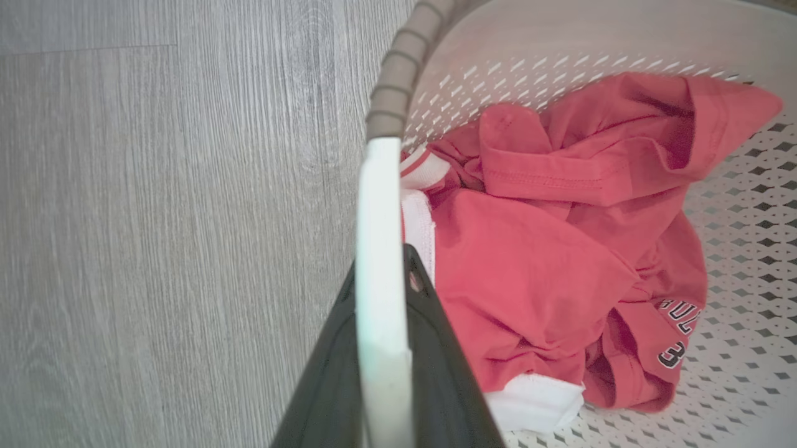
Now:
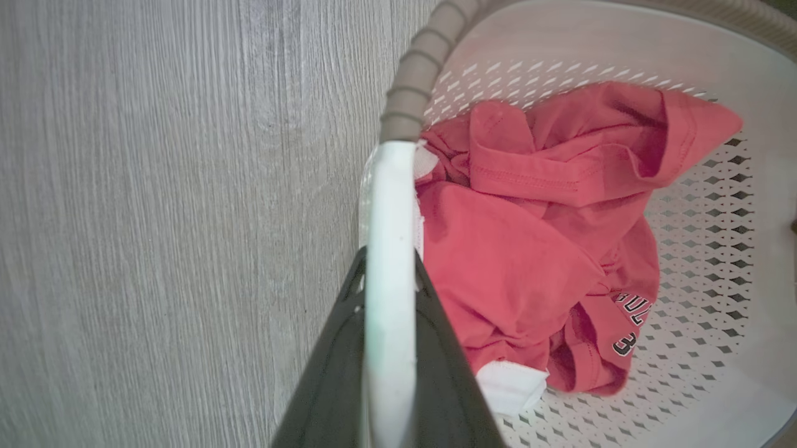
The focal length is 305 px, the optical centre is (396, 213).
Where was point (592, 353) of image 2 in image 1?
[633, 365]
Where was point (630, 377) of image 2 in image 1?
[679, 391]
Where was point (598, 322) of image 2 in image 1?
[638, 330]
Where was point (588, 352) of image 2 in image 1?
[629, 364]
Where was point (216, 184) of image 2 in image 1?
[268, 220]
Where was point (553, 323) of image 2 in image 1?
[587, 332]
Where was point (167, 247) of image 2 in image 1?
[226, 278]
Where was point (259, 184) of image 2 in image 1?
[304, 218]
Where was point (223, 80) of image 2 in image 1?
[272, 131]
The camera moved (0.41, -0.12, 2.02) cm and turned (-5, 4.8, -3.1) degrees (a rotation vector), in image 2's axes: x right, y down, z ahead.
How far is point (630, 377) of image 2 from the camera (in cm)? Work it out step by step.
Same point in image 1: (679, 391)
Lens distortion: too large to triangulate
Depth ≈ 21.7 cm
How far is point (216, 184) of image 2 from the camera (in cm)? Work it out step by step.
Same point in image 1: (268, 220)
Lens distortion: small
Corrected for the turn = (268, 220) rotated by (5, -4.8, 3.1) degrees = (237, 185)
Shift in x = 237 − 216 = 21 px
Pixels from centre = 237 − 396 = -159 px
Depth = (focal length × move right − pixels from centre × move ahead) / shift = (305 × 0.41 − (-159) × 2.02) / 21 = (125.05 − (-321.18)) / 21 = 446.23 / 21 = 21.2 cm
